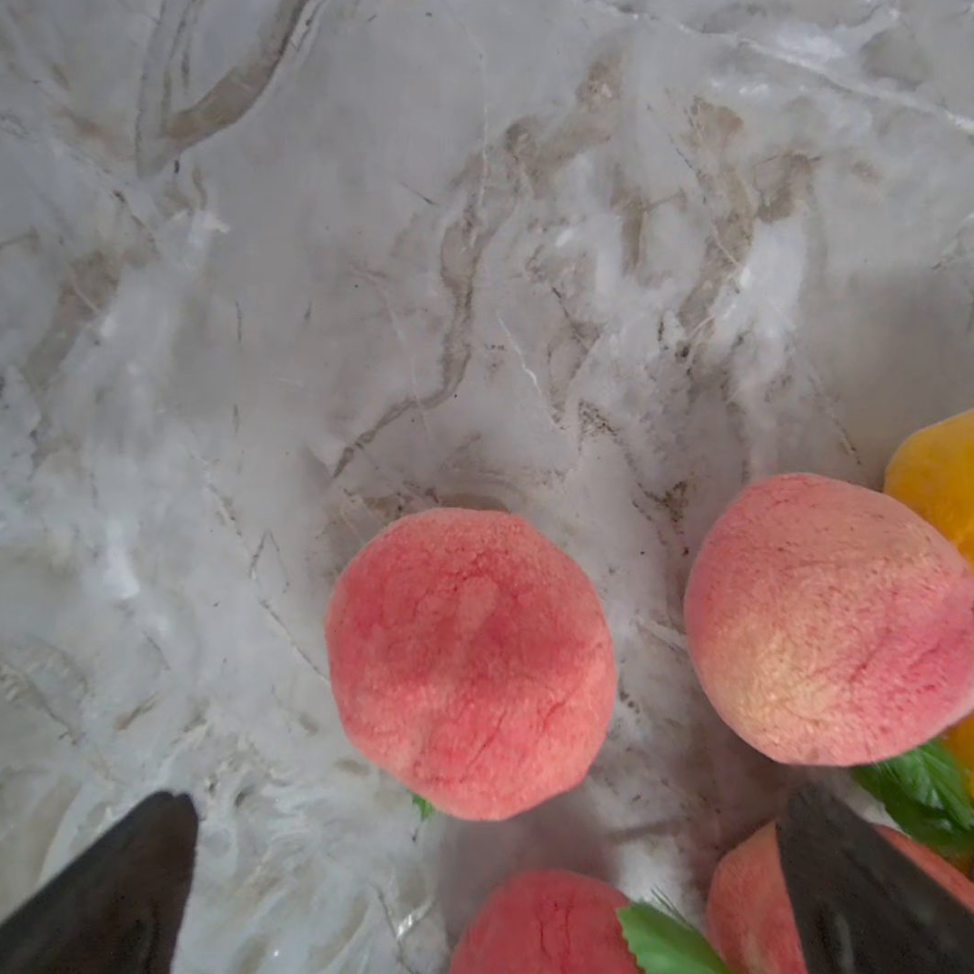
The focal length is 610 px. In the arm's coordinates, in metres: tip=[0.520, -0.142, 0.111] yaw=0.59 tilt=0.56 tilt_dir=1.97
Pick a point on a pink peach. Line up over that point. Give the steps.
Pink peach: at (471, 666)
Where the gripper would land: (469, 747)
Offset right in the picture ≈ 0.001 m
Offset up in the picture ≈ 0.015 m
Picture right, in the arm's axes = (cos(yaw), sin(yaw)) = (cos(0.59), sin(0.59)) = (0.831, 0.556)
Picture up, in the arm's axes = (-sin(yaw), cos(yaw)) = (-0.556, 0.831)
Move = offset right * picture right + offset up * picture up = 0.001 * (0.831, 0.556) + 0.015 * (-0.556, 0.831) = (-0.008, 0.013) m
New position = tip + move = (0.520, -0.142) + (-0.008, 0.013) = (0.512, -0.129) m
Distance to move = sqrt((-0.008)^2 + 0.013^2) = 0.015 m
Lined up to begin with (within 0.02 m)? 0.015 < 0.02, so yes
